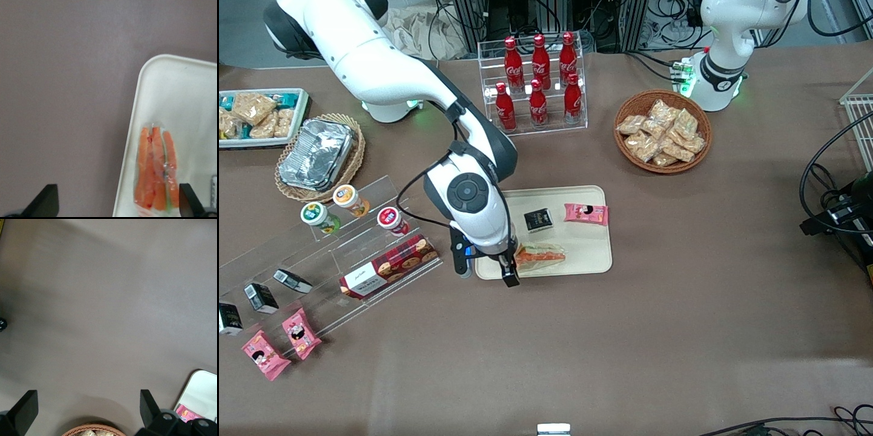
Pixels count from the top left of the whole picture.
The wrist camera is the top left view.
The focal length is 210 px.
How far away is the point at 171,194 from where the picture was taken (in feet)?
0.67

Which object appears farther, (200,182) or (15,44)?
(15,44)

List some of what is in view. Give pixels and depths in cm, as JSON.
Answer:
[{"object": "sandwich", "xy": [157, 173], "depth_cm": 22.3}]

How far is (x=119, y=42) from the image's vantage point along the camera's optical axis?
0.28 meters

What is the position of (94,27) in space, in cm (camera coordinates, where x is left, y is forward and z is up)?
(1.7, 28.1, 10.6)

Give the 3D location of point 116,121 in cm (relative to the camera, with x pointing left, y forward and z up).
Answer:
(-1.2, 29.5, -1.9)

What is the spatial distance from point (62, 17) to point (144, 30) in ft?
0.36

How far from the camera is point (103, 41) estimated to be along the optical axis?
0.922 ft

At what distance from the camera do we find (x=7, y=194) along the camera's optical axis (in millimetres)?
348

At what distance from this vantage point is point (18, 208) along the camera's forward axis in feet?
1.15

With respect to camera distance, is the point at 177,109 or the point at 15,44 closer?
the point at 177,109

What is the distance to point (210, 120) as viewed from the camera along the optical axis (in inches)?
10.54

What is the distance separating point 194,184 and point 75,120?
0.19 m

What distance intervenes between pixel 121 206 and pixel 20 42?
0.28m

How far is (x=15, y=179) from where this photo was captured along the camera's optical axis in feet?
1.12

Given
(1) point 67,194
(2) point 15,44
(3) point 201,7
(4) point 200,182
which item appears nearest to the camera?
(3) point 201,7

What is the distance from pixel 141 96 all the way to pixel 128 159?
92mm

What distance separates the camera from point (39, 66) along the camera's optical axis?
30.3 centimetres
